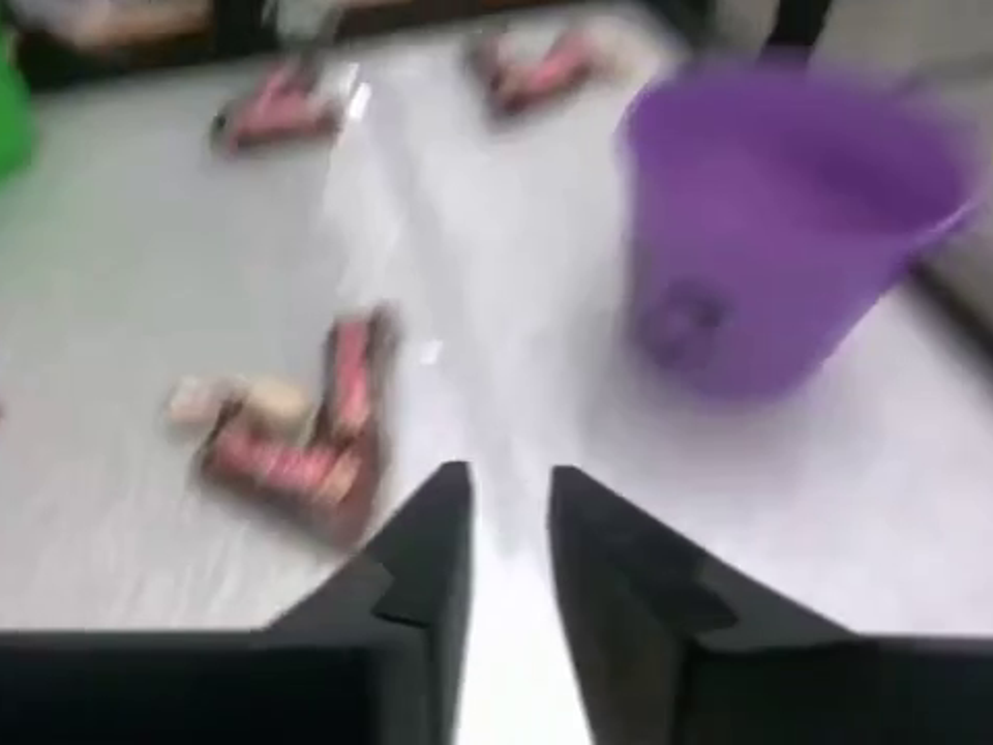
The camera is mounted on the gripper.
[request] Does moving the gripper forward 100mm result in the fingertips passing the purple bucket at [805, 174]? Answer in JSON.
[reply] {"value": false}
[request] Is the end effector offset to the right relative to the purple bucket at [805, 174]? Answer in JSON.
[reply] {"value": false}
[request] which way vertically in the image should the gripper go to move toward the purple bucket at [805, 174], down or up? Answer in JSON.
[reply] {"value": "up"}
